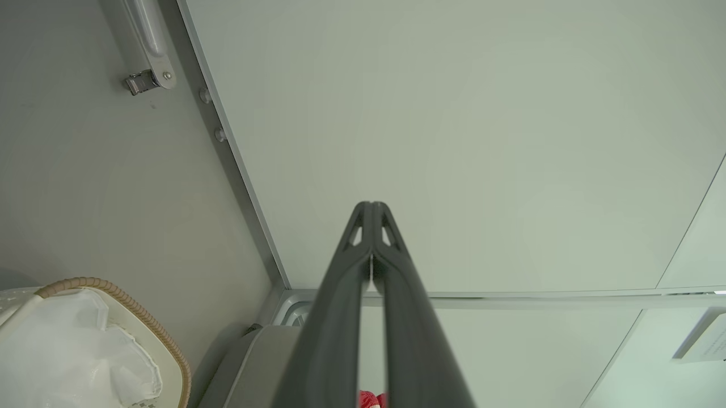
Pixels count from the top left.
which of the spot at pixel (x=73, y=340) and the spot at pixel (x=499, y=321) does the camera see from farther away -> The spot at pixel (x=499, y=321) is further away.
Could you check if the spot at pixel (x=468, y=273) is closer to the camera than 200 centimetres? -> Yes.
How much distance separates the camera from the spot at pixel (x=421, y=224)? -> Roughly 70.4 centimetres.
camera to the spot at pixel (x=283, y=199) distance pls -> Around 71.1 centimetres.
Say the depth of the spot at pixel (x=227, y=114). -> 60.3 centimetres or so.
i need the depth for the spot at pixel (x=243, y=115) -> About 59.9 centimetres from the camera.
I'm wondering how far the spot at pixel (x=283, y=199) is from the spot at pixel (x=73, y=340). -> approx 45.4 centimetres
